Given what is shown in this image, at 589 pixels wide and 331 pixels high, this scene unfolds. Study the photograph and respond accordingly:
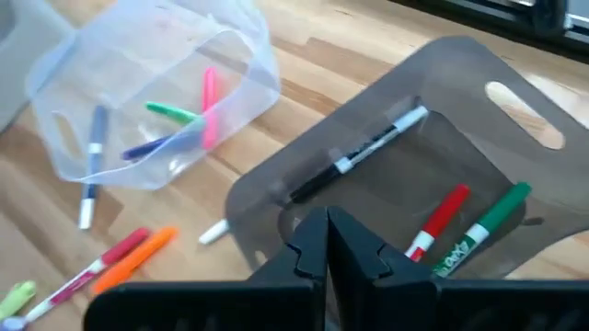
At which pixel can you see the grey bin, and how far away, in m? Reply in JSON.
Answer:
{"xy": [415, 192], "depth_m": 0.242}

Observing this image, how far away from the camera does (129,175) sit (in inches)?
9.83

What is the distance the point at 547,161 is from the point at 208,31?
351 mm

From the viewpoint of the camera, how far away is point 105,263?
0.913 ft

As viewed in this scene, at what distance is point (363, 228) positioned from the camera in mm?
84

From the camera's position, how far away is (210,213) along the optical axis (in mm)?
277

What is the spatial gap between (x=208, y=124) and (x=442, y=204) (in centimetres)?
20.6

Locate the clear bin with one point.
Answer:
(157, 97)

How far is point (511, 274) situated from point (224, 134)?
26.6 centimetres

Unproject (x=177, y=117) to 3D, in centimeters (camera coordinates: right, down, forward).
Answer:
(-12.9, -5.2, 31.5)

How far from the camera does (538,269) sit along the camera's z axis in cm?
21.2

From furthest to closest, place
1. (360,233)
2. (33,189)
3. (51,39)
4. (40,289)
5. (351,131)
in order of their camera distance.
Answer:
(51,39) > (33,189) > (40,289) > (351,131) > (360,233)

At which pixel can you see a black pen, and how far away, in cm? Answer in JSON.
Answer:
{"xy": [358, 151], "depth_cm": 25.2}

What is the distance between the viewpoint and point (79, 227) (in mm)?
301

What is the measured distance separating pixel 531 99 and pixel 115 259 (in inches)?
13.83

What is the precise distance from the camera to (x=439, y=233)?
0.741ft

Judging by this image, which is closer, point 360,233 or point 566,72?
point 360,233

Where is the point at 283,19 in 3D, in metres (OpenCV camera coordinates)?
(-0.016, -0.159, 0.324)

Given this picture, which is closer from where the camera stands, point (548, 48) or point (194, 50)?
point (548, 48)

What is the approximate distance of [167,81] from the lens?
33.3 cm
